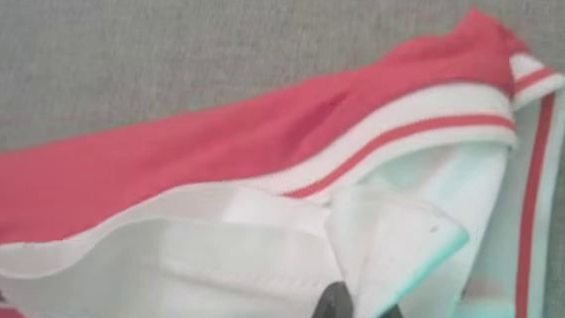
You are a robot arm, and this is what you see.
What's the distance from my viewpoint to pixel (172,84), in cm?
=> 20.2cm.
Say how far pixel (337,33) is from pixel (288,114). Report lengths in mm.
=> 50mm.
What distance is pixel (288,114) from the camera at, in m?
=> 0.159m.
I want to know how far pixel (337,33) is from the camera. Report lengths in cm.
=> 19.3cm.
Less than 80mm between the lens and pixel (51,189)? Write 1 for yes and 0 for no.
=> 0
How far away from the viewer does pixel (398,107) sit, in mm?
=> 132mm.
